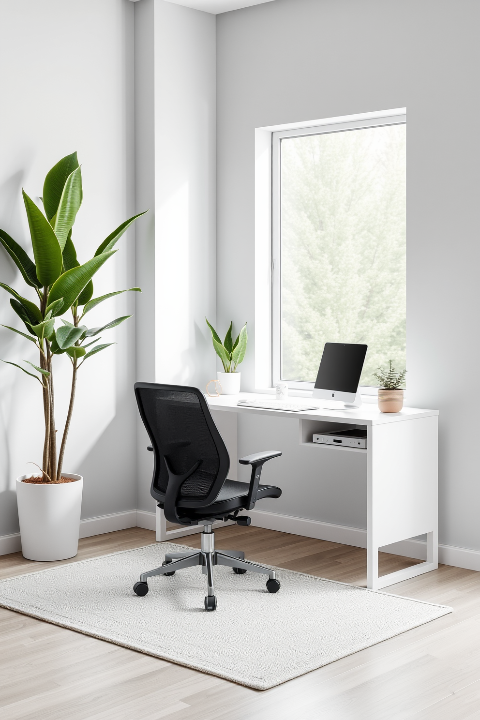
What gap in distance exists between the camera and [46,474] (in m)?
4.16

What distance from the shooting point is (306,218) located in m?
4.84

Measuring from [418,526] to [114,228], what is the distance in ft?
7.67

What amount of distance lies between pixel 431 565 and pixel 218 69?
10.3 ft

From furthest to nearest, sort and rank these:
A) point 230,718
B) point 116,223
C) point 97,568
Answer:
point 116,223, point 97,568, point 230,718

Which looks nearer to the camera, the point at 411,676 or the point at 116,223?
the point at 411,676

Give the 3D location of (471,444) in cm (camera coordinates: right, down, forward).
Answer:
(111, 41, 396)

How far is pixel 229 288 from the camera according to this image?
16.5 feet

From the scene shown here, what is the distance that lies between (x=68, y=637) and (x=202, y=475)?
2.67ft

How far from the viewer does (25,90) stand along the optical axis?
4250 millimetres

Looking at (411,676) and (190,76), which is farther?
(190,76)

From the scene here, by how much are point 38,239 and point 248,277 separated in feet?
4.72

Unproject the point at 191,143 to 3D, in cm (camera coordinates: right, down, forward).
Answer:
(-29, -128, 489)

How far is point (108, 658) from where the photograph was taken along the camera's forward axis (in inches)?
116

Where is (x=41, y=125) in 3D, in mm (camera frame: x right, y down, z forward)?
(-1045, -1234, 4328)

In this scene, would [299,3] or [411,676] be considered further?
[299,3]

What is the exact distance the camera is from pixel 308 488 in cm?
465

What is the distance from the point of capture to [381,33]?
4234mm

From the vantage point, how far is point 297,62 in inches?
182

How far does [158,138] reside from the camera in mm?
4691

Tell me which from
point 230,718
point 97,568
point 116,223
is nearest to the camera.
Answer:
point 230,718

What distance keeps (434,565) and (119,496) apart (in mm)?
1864

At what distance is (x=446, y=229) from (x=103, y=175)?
1.93m
